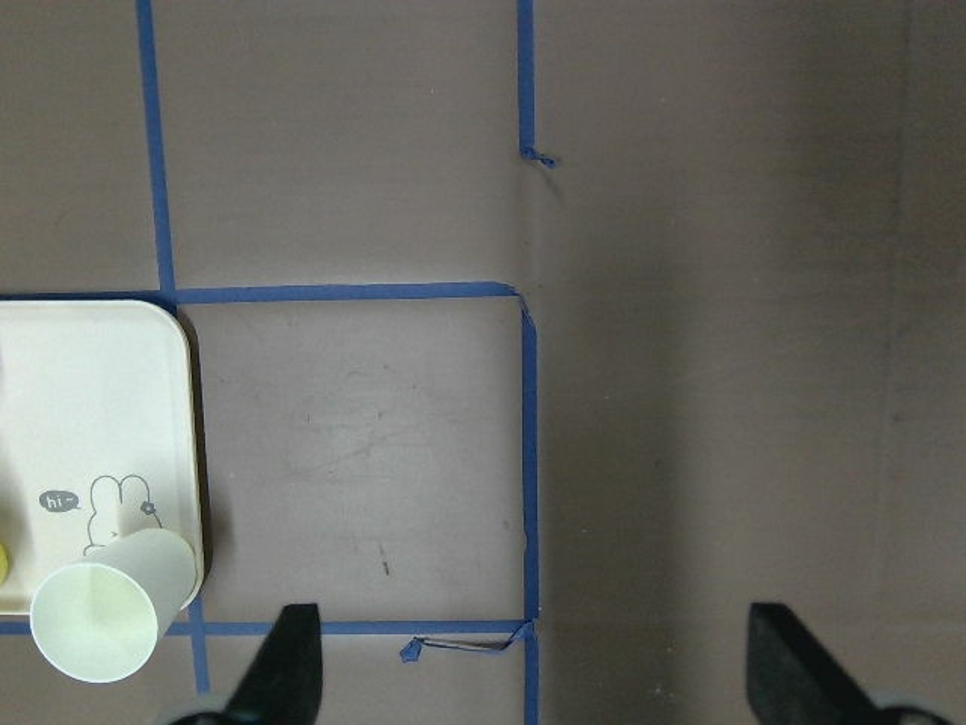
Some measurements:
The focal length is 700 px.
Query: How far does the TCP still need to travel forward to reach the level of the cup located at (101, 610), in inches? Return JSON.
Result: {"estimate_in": 11}
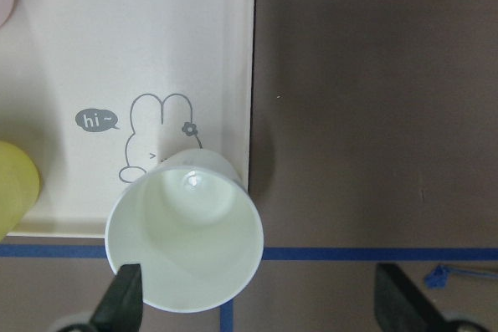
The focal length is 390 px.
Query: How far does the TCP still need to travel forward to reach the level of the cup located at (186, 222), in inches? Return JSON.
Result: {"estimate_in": 4}
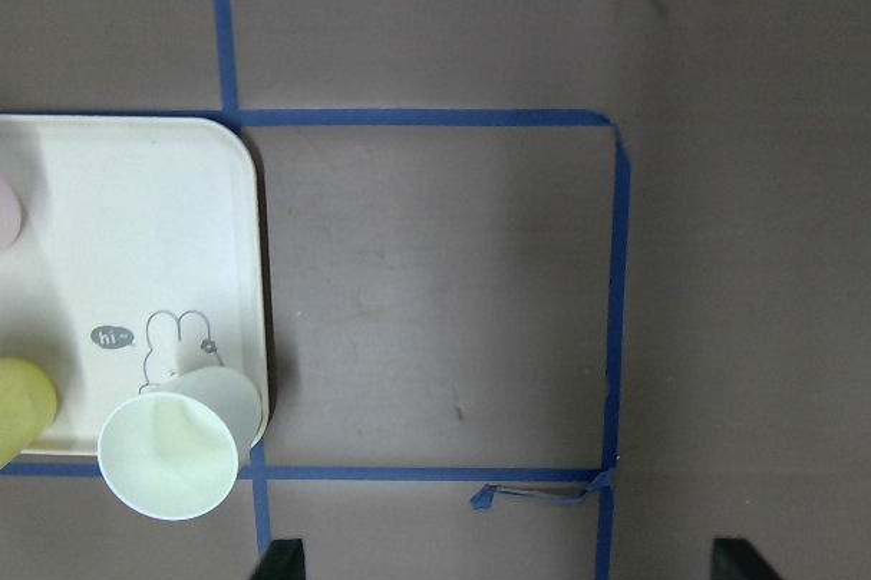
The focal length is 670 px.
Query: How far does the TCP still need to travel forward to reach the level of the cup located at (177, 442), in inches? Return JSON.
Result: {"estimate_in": 10}
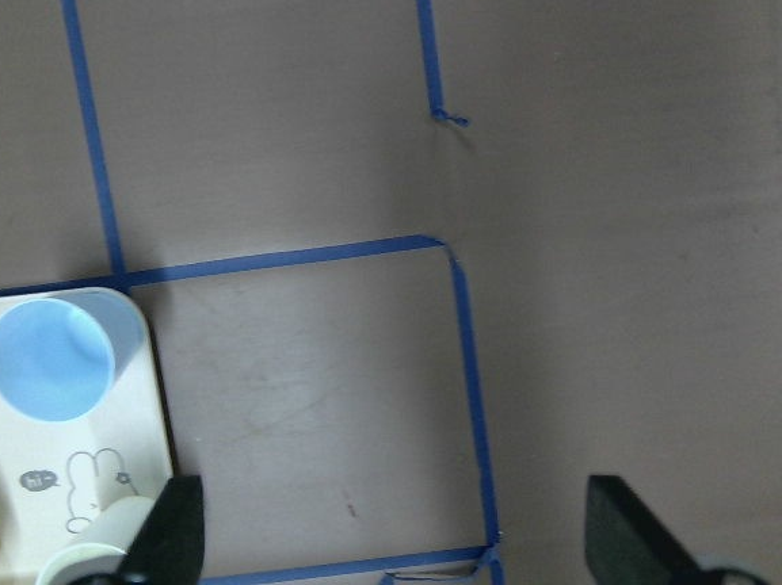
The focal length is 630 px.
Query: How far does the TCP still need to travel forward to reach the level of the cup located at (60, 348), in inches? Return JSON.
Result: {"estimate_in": 11}
